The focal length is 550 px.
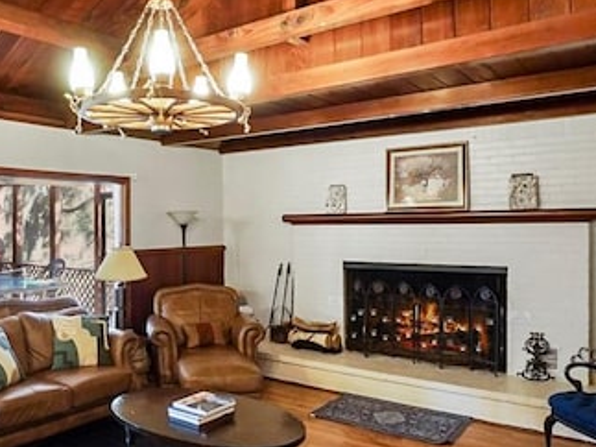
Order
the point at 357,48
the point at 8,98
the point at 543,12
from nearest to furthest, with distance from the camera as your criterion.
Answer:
the point at 543,12 < the point at 357,48 < the point at 8,98

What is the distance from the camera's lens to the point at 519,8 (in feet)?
10.8

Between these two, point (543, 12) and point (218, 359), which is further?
point (218, 359)

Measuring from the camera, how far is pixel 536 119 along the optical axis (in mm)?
4963

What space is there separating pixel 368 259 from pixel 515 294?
4.48ft

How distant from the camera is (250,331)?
16.7 ft

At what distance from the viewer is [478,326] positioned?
5224mm

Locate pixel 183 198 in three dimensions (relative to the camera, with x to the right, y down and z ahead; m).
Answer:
(-1.32, -0.28, 6.14)

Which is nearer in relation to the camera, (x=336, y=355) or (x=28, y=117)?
(x=28, y=117)

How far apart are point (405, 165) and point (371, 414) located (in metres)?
2.37

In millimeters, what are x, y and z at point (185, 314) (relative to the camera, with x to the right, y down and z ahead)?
(-1105, 890, 5226)

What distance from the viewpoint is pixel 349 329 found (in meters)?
5.81

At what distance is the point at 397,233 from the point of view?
18.2 feet

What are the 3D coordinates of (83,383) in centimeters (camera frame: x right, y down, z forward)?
(-158, 118, 386)

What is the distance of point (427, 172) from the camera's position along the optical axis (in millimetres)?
5438

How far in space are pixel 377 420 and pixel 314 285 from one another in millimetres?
1842

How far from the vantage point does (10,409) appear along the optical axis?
11.2 feet

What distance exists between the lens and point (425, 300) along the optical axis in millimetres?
5498

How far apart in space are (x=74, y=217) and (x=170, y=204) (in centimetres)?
342

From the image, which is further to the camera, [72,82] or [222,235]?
[222,235]

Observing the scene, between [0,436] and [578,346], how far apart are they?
14.5ft

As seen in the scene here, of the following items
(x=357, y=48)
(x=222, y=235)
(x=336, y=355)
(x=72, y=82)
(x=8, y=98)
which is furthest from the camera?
(x=222, y=235)

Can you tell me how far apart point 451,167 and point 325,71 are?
195 centimetres
